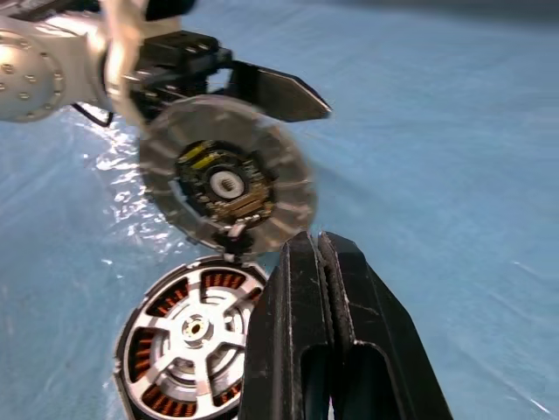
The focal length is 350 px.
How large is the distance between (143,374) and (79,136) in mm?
379

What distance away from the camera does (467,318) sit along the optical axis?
17.9 cm

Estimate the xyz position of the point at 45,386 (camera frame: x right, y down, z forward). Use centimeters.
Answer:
(-14.3, 10.8, 21.1)

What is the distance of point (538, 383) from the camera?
0.503 ft

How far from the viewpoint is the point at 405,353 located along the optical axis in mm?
60

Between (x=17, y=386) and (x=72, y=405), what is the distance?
0.048 meters

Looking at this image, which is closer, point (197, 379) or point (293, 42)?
point (197, 379)

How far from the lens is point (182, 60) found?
17.9 cm

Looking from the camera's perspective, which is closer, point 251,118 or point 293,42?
point 251,118

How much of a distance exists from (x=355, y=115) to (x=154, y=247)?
8.39 inches

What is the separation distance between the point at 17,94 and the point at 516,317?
1.012 feet

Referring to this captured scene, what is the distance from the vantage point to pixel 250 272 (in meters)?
0.174

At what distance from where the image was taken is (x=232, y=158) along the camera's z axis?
0.152 metres

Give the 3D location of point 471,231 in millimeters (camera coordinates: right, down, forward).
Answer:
(120, 12, 212)

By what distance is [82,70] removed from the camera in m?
0.218

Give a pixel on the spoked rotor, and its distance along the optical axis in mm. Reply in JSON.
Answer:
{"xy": [193, 327], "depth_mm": 166}

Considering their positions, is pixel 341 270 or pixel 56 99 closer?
pixel 341 270

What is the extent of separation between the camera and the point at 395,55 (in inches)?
15.00
